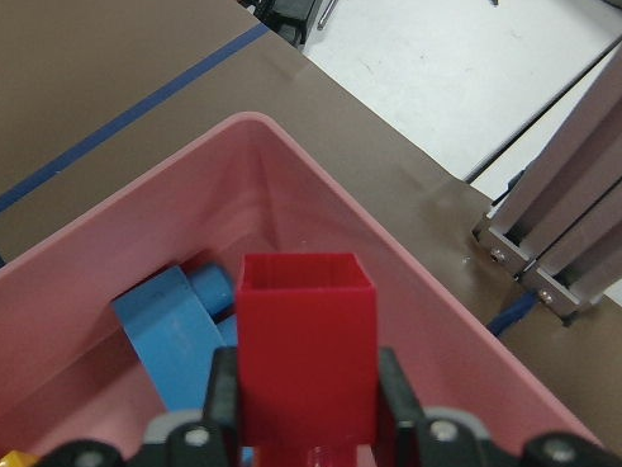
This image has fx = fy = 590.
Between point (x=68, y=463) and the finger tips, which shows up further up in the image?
The finger tips are further up in the image.
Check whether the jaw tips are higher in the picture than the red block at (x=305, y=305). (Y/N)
N.
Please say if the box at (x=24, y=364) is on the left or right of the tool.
Going by the photo, left.
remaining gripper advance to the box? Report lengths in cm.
About 11.4 centimeters.
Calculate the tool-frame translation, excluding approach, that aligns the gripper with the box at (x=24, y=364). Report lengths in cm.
Shift 12.4 centimeters to the left and 4.7 centimeters down.
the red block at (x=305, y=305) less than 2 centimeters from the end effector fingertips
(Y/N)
N.
